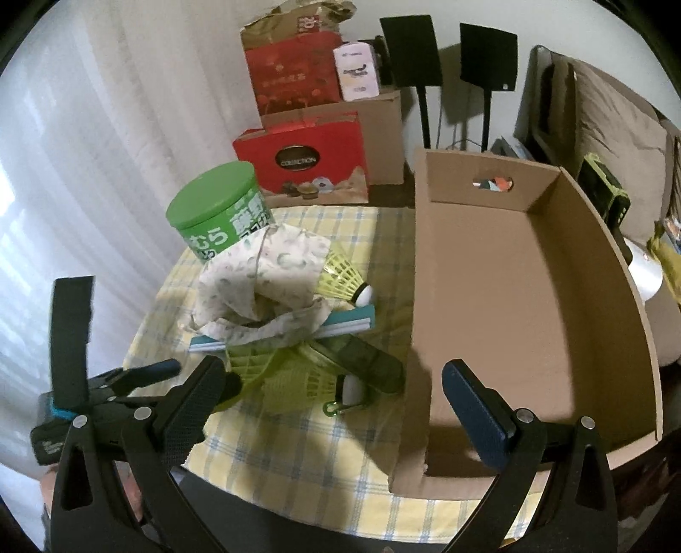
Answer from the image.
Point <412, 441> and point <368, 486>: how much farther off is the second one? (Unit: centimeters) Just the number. 5
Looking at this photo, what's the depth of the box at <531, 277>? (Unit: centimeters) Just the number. 23
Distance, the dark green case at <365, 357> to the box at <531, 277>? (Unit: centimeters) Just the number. 21
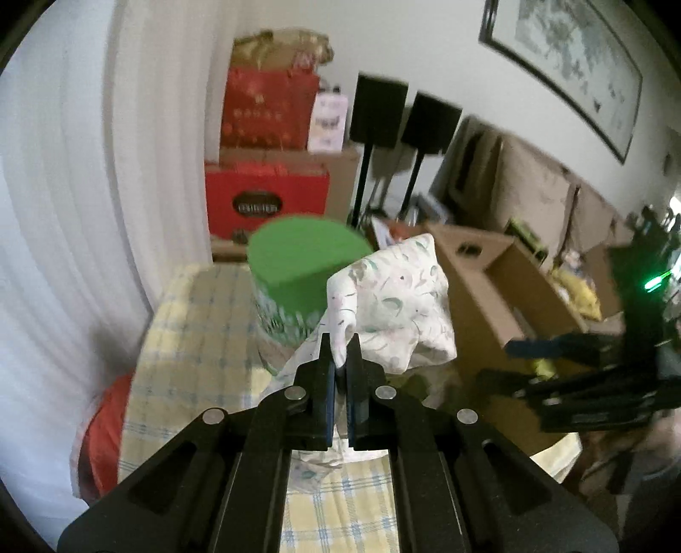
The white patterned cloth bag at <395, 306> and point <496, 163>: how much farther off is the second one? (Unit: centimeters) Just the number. 73
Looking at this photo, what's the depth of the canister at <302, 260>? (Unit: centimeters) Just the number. 19
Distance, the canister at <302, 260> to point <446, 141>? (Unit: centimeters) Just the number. 92
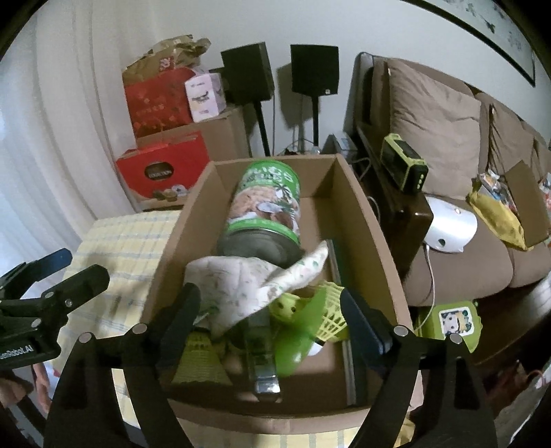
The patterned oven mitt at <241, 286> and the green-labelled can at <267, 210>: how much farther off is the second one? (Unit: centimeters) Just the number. 3
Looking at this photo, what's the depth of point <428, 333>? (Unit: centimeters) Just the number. 43
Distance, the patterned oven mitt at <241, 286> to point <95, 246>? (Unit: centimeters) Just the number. 39
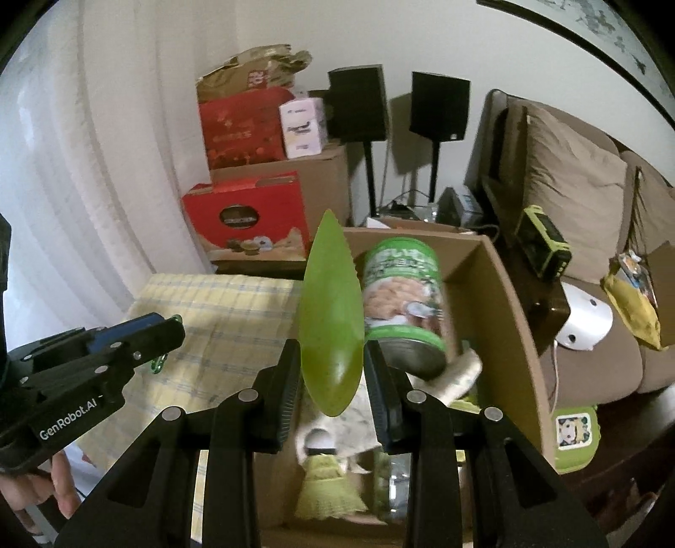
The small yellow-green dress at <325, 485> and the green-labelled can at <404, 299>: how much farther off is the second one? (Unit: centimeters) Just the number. 7
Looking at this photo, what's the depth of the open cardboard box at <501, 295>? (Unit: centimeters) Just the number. 24
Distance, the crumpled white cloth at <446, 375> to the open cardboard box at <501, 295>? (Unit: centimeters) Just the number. 11
